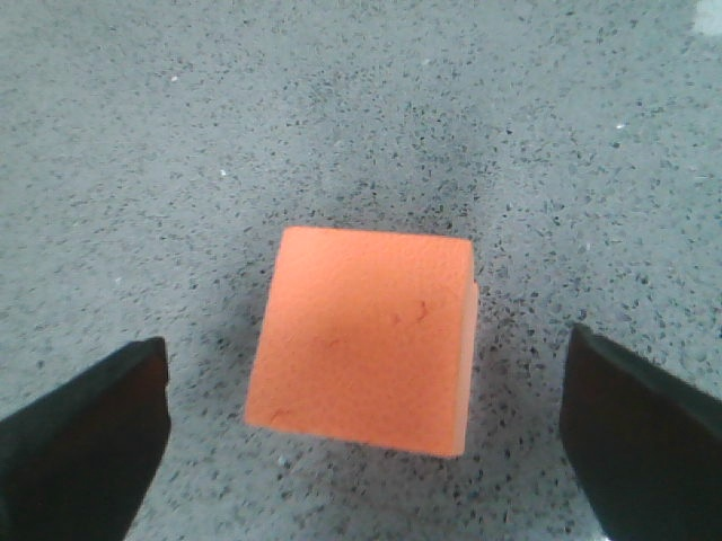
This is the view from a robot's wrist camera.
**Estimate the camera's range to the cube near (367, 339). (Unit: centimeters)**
~15.5 cm

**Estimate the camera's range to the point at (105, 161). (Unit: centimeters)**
~28.0 cm

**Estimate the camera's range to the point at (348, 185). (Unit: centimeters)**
~24.4 cm

